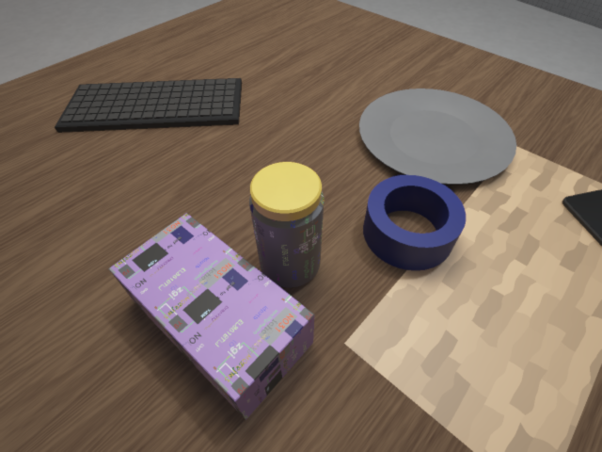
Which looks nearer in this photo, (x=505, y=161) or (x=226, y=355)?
(x=226, y=355)

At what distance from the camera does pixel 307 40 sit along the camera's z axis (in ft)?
2.664

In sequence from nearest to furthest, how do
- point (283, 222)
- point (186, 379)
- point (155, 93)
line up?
1. point (283, 222)
2. point (186, 379)
3. point (155, 93)

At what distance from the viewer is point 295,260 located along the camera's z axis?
0.378 metres

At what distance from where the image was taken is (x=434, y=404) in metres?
0.347

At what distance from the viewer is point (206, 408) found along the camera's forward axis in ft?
1.139

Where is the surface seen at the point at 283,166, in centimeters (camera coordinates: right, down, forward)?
(-1.7, -5.8, 35.9)

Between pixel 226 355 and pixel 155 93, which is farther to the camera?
pixel 155 93

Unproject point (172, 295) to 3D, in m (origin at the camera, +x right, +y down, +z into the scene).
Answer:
(-0.121, 0.065, 0.346)

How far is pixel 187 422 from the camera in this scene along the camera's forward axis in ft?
1.114

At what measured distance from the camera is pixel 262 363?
0.306 meters

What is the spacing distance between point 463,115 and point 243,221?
1.371 ft

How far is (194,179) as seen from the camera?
1.775 ft

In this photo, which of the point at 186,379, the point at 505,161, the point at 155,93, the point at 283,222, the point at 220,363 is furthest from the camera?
the point at 155,93

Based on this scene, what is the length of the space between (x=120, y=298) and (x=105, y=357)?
68 mm

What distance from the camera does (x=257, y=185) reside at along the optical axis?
342 millimetres

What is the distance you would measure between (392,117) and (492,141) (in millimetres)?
160

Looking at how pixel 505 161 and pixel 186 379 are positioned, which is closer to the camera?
pixel 186 379

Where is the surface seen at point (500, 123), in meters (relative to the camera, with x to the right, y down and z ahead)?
(0.324, -0.166, 0.596)

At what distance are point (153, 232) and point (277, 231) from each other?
221mm

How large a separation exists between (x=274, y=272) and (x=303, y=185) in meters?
0.112

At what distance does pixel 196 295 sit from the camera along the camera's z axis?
1.134 feet

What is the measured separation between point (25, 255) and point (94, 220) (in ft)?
0.284
